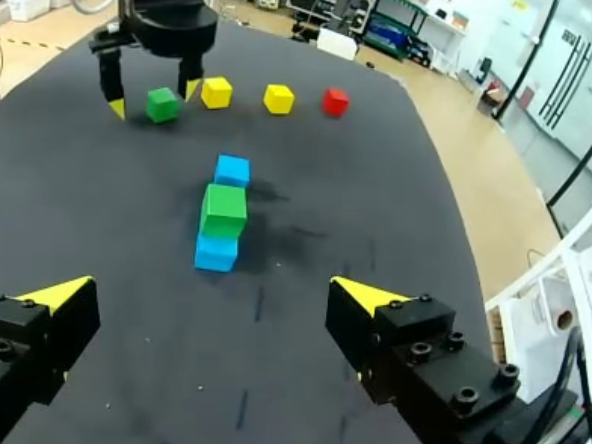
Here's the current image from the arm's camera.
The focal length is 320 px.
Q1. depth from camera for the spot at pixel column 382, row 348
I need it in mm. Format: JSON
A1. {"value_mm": 80}

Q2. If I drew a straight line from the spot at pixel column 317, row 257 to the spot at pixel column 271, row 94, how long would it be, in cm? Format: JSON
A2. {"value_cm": 24.4}

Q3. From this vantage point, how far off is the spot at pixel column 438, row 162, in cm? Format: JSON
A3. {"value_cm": 51.8}

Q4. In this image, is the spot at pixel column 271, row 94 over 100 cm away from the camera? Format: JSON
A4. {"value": false}

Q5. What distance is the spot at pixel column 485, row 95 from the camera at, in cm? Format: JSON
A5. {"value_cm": 345.9}

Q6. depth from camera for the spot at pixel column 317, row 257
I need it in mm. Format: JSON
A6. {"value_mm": 311}

